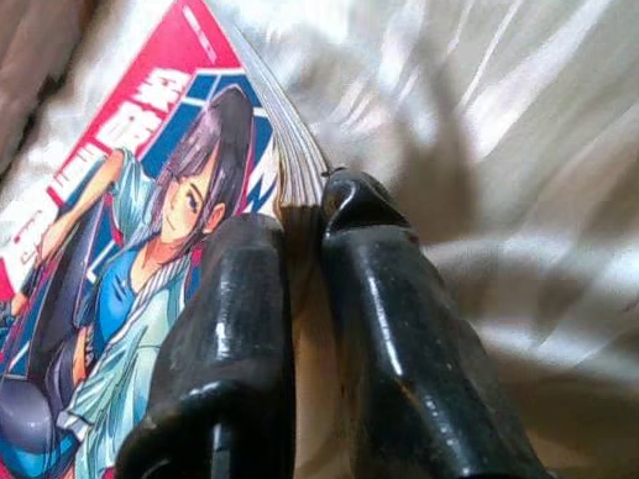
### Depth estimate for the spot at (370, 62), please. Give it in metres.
0.130 metres.

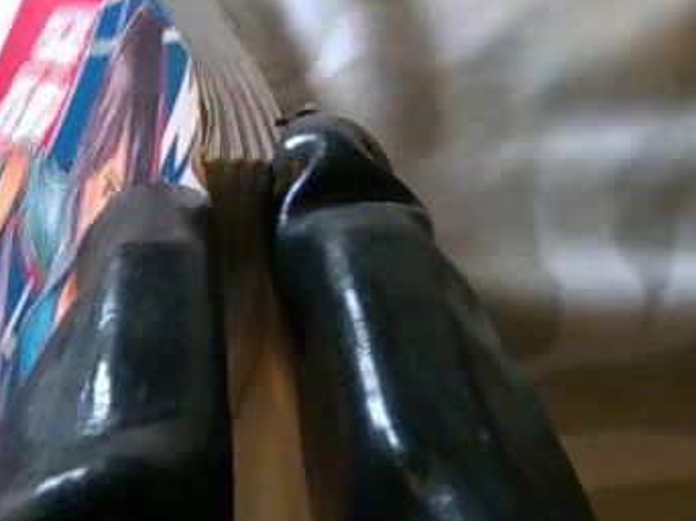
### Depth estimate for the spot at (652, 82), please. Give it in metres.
0.131 metres.

